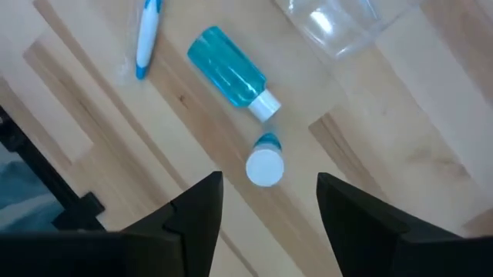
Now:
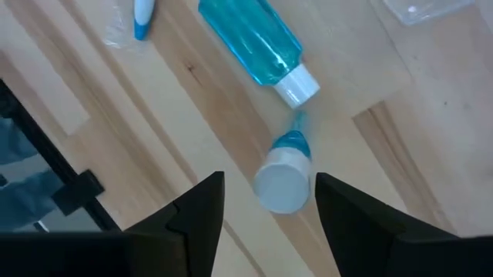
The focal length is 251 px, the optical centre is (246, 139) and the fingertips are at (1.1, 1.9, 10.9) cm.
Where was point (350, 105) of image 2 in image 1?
[305, 117]
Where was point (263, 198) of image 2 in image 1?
[252, 177]
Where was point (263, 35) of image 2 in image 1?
[236, 70]
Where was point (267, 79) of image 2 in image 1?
[242, 102]
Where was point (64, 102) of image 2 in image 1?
[70, 134]
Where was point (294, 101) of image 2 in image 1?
[263, 117]
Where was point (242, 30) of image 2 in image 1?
[221, 69]
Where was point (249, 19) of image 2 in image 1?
[226, 60]
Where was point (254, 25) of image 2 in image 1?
[230, 64]
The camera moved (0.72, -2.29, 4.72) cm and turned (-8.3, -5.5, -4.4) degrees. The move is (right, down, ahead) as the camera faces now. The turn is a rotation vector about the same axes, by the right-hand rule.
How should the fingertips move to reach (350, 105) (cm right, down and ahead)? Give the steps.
Match in image 1: (305, 117)
Lens distortion: small, but there's too little parallax to triangulate reliably
Depth by eye ≈ 16.6 cm
Right of the camera = (x - centre x) × depth / focal length = (350 - 246) × 16.6 / 251 = 6.9 cm
Down from the camera = (y - centre y) × depth / focal length = (105 - 139) × 16.6 / 251 = -2.2 cm
From the fingertips = (right, down, depth) - fingertips = (6.9, -2.2, 16.6) - (1.1, 1.9, 10.9) = (5.8, -4.1, 5.7) cm
Would the fingertips close on that exact spot? no
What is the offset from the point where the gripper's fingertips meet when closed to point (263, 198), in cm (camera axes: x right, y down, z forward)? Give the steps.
Match in image 1: (252, 177)
Lens distortion: small
Corrected for the turn = (252, 177) rotated by (8.3, 5.5, 4.4) degrees = (275, 142)
Disparity in y = 142 - 198 = -56 px
Pixels from centre = 142 - 139 = 3 px
Depth = (focal length × move down - pixels from centre × move ahead) / disparity = (251 × (-2.29) - 3 × 4.72) / (-56) = (-574.79 - 14.16) / (-56) = -588.95 / (-56) = 10.5 cm
Right of the camera = (x - centre x) × depth / focal length = (263 - 246) × 10.5 / 251 = 0.7 cm
Down from the camera = (y - centre y) × depth / focal length = (198 - 139) × 10.5 / 251 = 2.5 cm
From the fingertips = (right, down, depth) - fingertips = (0.7, 2.5, 10.5) - (1.1, 1.9, 10.9) = (-0.4, 0.6, -0.4) cm
Would the fingertips close on that exact spot? yes
